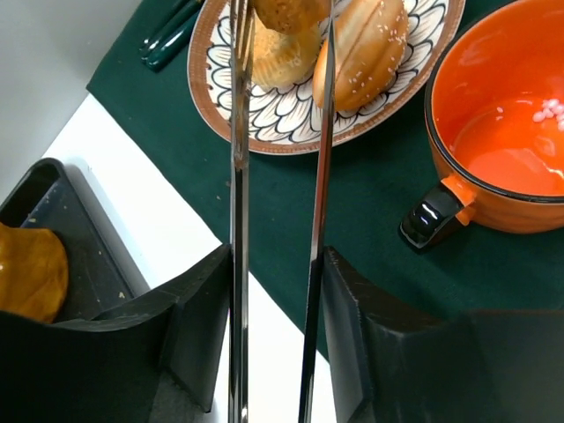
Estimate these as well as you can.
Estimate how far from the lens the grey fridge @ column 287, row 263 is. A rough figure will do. not in the image
